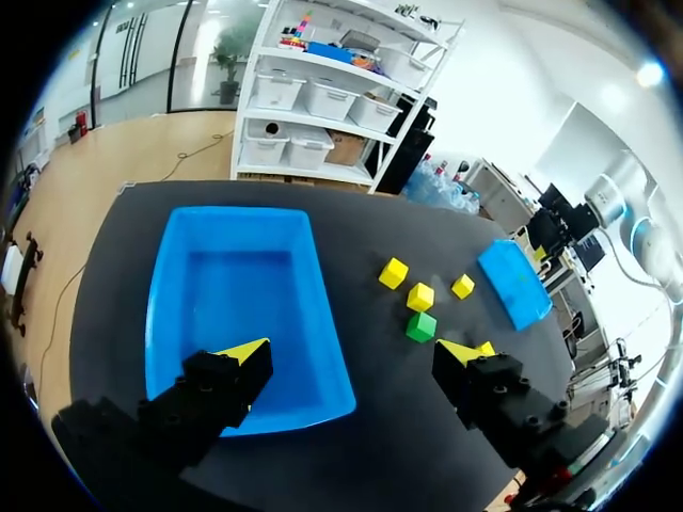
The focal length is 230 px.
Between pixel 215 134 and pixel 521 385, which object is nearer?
pixel 521 385

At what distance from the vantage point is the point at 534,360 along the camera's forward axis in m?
0.380

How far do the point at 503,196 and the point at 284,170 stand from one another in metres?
2.671

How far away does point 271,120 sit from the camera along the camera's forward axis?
1128 millimetres

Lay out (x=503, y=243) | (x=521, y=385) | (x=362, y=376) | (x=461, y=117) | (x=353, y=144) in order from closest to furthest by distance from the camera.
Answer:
(x=521, y=385) → (x=362, y=376) → (x=503, y=243) → (x=353, y=144) → (x=461, y=117)

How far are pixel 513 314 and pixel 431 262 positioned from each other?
251 mm

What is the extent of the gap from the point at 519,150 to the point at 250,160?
331.7 centimetres

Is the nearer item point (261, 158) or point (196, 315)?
point (196, 315)

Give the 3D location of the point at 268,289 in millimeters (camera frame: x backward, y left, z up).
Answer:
(-261, 102, -35)

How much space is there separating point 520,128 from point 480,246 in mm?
2851

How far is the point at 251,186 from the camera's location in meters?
0.365

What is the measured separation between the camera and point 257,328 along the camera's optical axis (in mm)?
227

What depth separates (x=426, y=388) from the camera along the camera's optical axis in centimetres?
25.8

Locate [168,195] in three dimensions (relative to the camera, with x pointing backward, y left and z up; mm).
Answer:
(-276, 314, 112)

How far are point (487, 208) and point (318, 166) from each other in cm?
241.4

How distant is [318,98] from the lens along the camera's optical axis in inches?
42.87

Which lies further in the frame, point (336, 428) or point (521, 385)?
point (336, 428)

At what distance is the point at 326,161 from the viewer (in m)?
1.628

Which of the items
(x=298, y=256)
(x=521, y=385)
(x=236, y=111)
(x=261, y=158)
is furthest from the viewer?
(x=236, y=111)

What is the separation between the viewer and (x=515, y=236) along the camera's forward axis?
144.4 cm

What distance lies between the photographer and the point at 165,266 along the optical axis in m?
0.167

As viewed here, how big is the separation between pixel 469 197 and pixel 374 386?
1961 millimetres

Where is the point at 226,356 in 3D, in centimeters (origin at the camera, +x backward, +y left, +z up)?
(-7.4, 5.0, -3.8)
